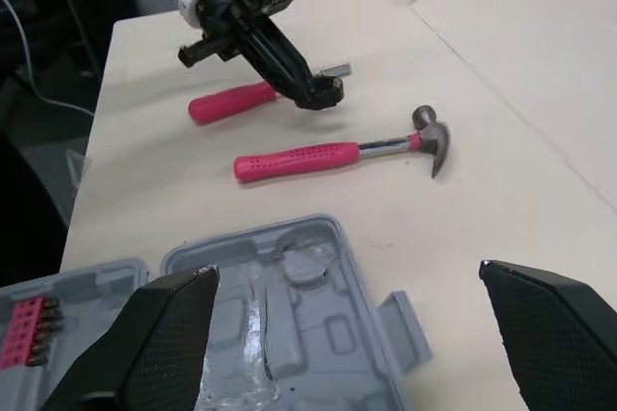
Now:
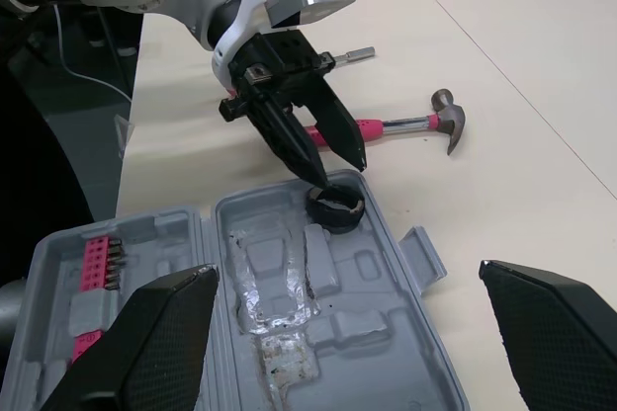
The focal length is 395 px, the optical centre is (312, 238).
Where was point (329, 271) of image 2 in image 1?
[292, 345]
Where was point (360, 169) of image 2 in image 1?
moved
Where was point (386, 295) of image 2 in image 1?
[360, 376]
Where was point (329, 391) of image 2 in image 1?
out of view
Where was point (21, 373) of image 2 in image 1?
out of view
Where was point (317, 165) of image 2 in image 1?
moved
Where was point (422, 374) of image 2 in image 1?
out of view
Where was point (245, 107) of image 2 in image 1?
moved
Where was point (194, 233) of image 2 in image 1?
hidden
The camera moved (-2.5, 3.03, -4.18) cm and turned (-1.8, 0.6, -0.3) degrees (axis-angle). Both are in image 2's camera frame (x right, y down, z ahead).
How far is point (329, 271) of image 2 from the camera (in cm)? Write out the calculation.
Match in image 1: (292, 345)
Lens distortion: small
Corrected for the turn = (292, 345) rotated by (1.8, -0.6, 0.3) degrees = (288, 332)
Shift in y = 332 - 271 = 61 px
Pixels from centre = 332 - 238 = 94 px
Depth = (focal length · move down - pixels from centre · move ahead) / shift = (395 · 3.03 - 94 · (-4.18)) / 61 = (1196.85 - (-392.92)) / 61 = 1589.77 / 61 = 26.1 cm
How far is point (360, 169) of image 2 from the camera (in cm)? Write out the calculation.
Match in image 1: it moved, so can't triangulate
Estimated depth ≈ 29.6 cm
